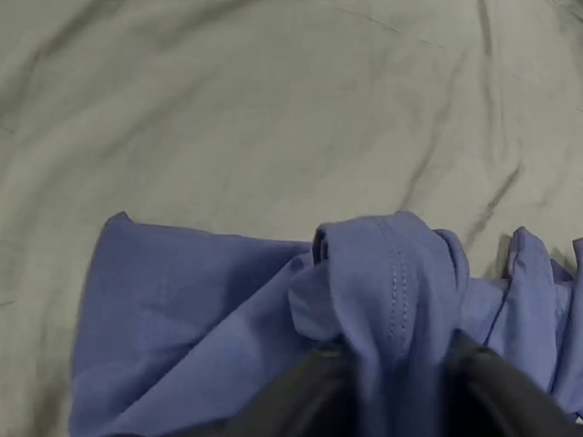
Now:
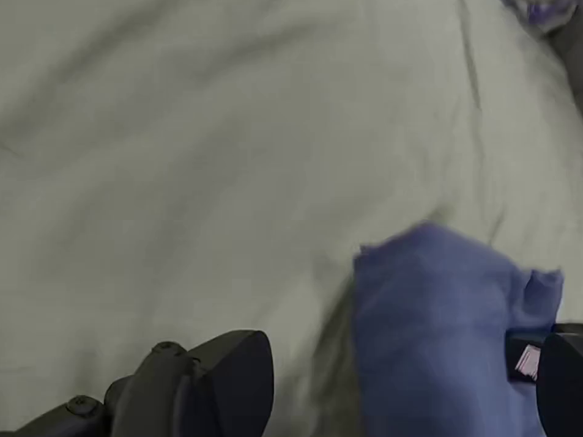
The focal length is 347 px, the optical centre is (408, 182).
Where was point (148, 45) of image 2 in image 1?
[116, 22]
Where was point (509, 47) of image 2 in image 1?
out of view
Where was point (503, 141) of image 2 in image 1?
[521, 93]
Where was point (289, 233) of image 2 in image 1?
[246, 189]
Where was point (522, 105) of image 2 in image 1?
[550, 56]
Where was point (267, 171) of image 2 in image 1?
[226, 128]
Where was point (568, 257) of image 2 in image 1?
out of view
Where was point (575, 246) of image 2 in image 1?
out of view
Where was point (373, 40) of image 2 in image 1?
out of view
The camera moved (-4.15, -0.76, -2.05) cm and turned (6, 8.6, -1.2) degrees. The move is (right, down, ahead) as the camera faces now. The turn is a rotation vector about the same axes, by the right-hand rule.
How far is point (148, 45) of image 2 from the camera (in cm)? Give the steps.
In image 1: (116, 22)
Lens distortion: too large to triangulate
Depth by eye ≈ 13.1 cm
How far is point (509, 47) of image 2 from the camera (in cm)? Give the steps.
In image 1: out of view, so can't triangulate
Depth by eye ≈ 58.9 cm
